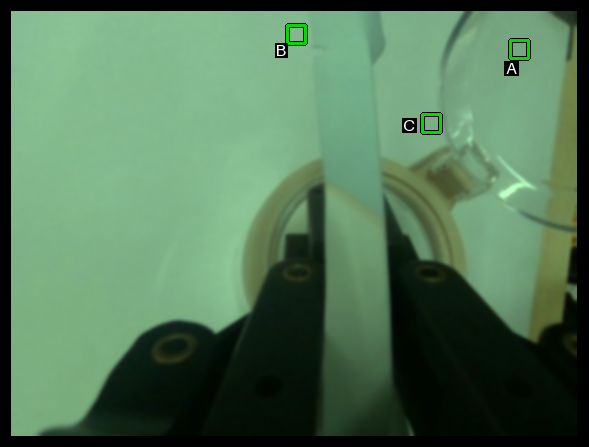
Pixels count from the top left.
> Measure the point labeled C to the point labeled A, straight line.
about 10.5 cm
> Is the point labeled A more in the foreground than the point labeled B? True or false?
false
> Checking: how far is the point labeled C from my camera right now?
about 25.5 cm
